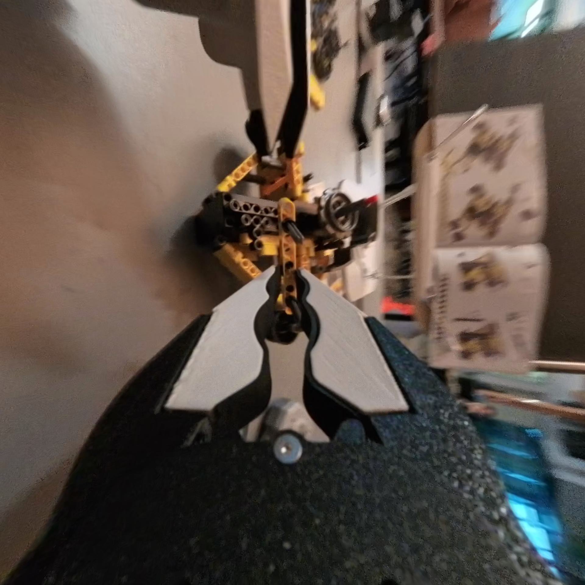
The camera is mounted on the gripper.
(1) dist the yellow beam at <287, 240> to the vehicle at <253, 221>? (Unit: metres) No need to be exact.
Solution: 0.04 m
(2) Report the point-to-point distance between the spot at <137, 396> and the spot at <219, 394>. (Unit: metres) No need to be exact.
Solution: 0.02 m
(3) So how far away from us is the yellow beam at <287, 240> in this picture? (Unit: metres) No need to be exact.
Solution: 0.14 m
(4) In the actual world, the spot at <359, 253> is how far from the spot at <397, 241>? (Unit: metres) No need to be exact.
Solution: 3.68 m
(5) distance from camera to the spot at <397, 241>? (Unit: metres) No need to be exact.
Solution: 3.78 m
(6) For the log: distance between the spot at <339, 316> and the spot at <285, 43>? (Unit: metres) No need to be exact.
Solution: 0.10 m
